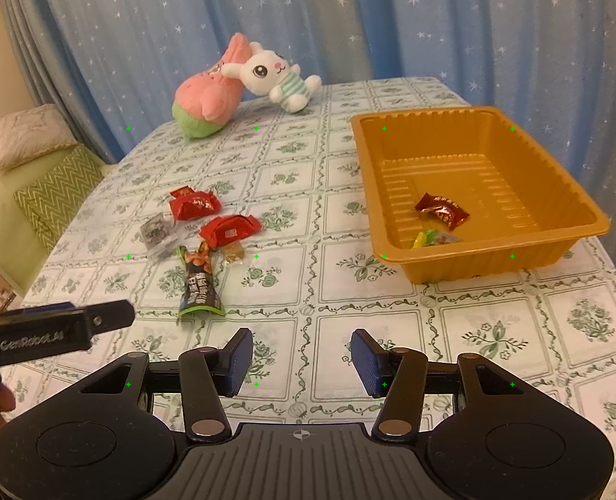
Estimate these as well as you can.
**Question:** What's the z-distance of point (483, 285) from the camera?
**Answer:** 24.3 cm

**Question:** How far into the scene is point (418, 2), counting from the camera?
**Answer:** 58.6 cm

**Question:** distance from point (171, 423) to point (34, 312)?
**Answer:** 14.1 cm

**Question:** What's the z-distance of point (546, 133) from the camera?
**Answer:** 66.7 cm

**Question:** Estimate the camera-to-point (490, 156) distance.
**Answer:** 37.0 cm

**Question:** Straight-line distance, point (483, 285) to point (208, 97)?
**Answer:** 54.9 cm

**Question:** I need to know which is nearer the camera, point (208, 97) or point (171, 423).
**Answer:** Point (171, 423)

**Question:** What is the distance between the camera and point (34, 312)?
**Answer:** 12.0 cm

